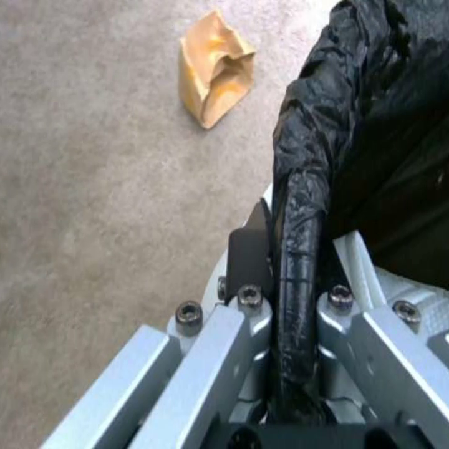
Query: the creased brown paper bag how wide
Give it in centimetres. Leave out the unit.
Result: 14.1
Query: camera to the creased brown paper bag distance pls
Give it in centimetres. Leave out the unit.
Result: 56.8
